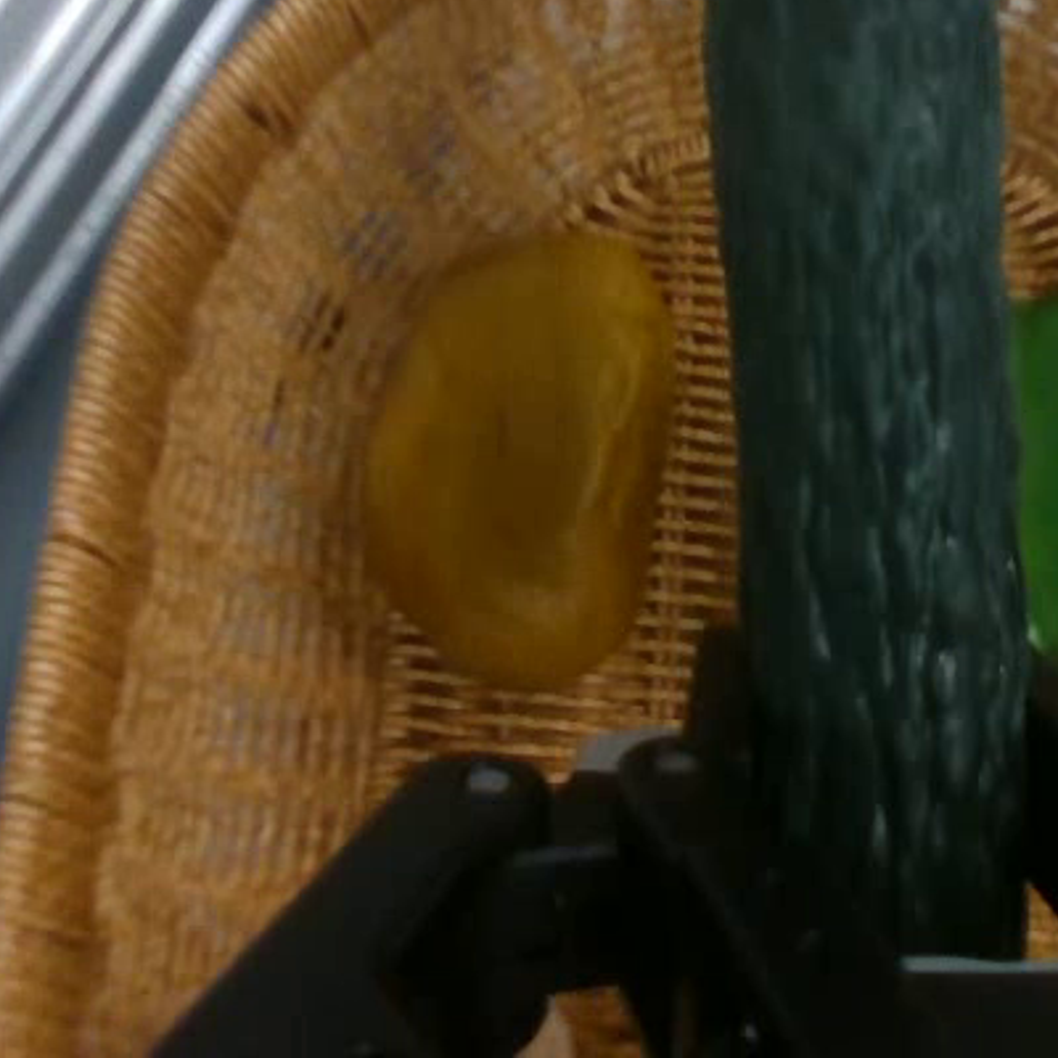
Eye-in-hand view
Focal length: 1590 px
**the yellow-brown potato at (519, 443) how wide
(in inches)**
2.1 in

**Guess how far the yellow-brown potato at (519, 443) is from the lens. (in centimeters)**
28.9 cm

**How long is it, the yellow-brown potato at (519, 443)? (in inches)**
3.3 in

